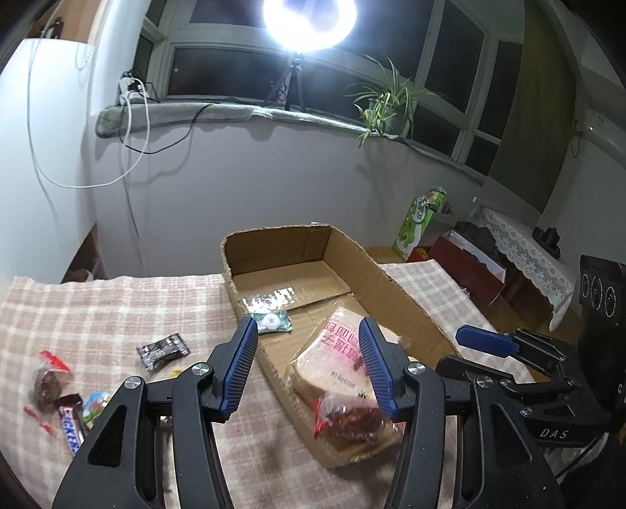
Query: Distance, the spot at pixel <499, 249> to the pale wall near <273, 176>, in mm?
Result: Approximately 1098 millimeters.
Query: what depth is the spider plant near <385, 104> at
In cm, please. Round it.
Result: Approximately 56 centimeters.
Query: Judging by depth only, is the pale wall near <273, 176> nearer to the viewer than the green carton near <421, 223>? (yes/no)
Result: Yes.
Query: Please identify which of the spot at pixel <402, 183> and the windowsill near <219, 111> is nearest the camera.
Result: The windowsill near <219, 111>.
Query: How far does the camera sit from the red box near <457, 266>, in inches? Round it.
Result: Approximately 28 inches.
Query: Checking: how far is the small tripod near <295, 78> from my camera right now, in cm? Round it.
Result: Approximately 53 centimeters.
